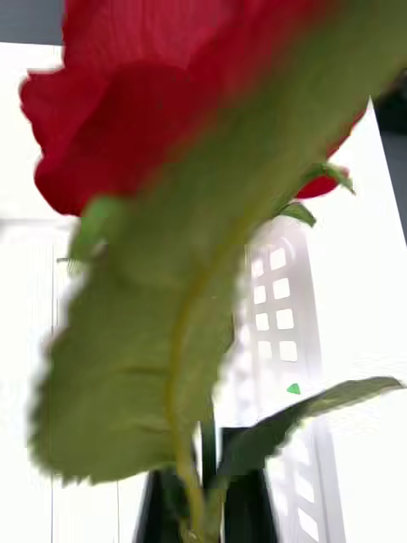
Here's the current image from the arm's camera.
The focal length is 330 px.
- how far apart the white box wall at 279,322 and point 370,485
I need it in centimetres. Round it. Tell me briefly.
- Taking depth into account, the white box wall at 279,322 and point 370,485 are 20 cm apart.
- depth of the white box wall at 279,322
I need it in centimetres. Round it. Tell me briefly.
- The z-distance from the camera to the white box wall at 279,322 is 28 cm.
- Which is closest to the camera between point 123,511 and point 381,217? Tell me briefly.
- Between point 123,511 and point 381,217, the one closer to the camera is point 123,511.
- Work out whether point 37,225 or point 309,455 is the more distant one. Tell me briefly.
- Seen from the camera, of point 37,225 and point 309,455 the further one is point 37,225.
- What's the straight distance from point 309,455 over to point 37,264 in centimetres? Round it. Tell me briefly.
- Going straight from point 309,455 to point 37,264 covers 27 cm.
